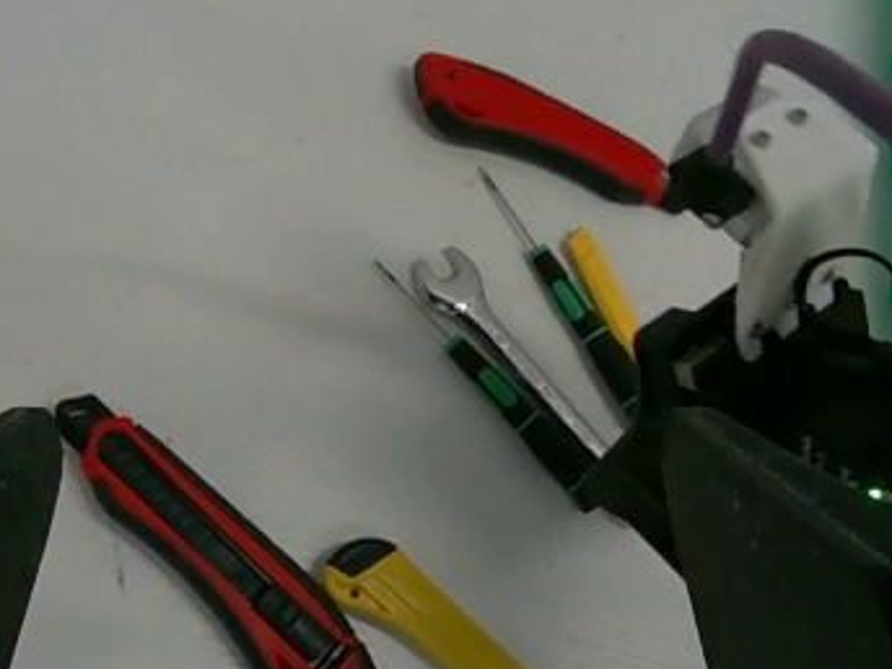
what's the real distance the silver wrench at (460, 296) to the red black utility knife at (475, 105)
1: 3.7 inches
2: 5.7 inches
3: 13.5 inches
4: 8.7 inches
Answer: 1
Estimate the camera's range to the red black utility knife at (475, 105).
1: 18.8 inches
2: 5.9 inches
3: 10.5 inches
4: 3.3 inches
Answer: 1
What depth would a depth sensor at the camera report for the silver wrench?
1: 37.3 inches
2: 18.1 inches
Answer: 2
